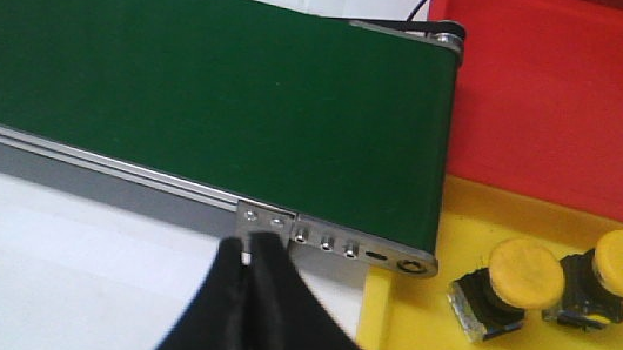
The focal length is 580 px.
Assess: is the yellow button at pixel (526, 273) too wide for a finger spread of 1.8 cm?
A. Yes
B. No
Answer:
A
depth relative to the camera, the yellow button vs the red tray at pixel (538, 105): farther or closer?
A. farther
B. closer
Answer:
B
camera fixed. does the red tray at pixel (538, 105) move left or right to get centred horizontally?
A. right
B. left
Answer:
B
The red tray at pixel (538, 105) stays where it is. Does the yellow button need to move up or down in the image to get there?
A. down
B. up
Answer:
B
